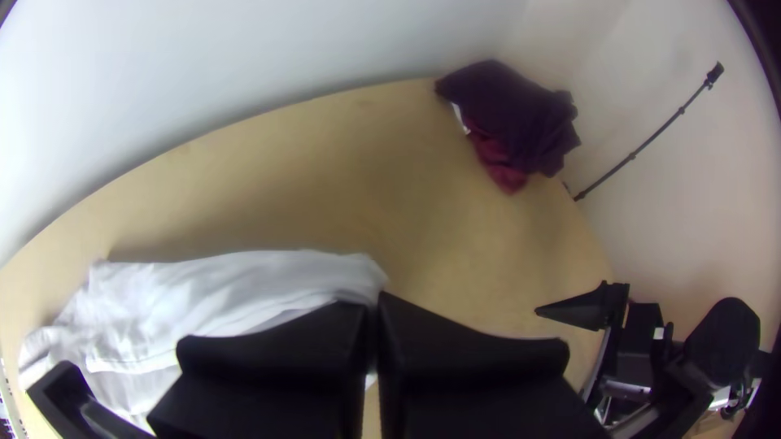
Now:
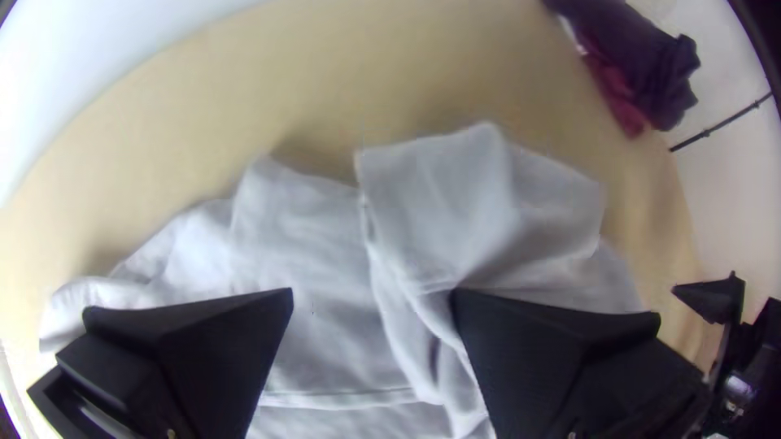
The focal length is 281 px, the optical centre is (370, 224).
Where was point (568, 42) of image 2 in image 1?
[457, 125]
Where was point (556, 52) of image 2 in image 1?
[443, 137]
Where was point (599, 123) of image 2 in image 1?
[477, 187]
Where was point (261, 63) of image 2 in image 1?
[232, 175]
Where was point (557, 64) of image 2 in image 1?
[442, 148]
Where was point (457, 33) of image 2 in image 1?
[360, 142]
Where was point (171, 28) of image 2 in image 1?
[160, 126]
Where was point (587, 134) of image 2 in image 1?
[462, 199]
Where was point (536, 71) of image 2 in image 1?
[420, 159]
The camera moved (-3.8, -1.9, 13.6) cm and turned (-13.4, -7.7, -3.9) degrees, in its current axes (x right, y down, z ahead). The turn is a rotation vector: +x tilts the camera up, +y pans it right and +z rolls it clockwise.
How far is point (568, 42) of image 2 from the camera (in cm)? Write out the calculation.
In image 1: (457, 125)
Lens distortion: too large to triangulate
Estimated depth ≈ 24.8 cm
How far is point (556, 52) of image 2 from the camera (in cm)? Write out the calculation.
In image 1: (443, 137)
Lens distortion: too large to triangulate
Estimated depth ≈ 23.8 cm
